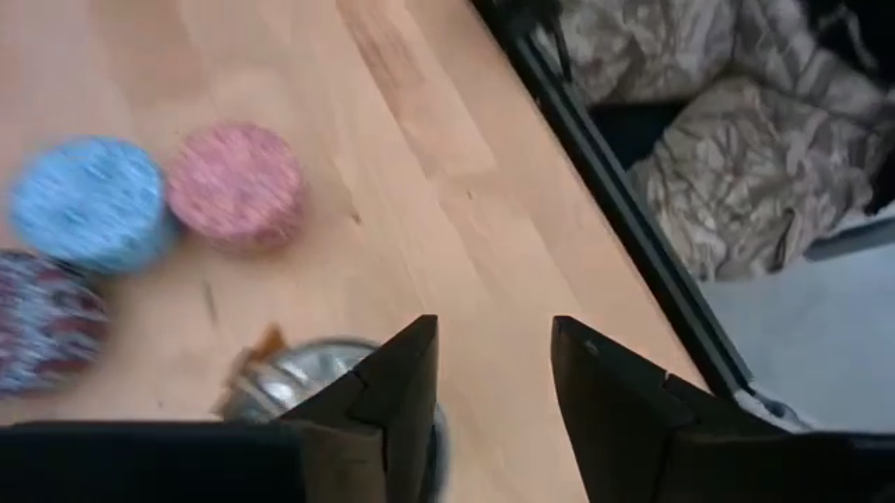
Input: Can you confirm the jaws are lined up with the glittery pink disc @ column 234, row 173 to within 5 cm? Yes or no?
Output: No.
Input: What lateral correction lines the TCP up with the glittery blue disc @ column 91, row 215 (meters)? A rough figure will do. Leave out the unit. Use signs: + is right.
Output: -0.17
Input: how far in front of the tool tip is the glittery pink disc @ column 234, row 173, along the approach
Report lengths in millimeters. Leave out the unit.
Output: 119
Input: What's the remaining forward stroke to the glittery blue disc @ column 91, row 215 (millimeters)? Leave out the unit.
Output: 96
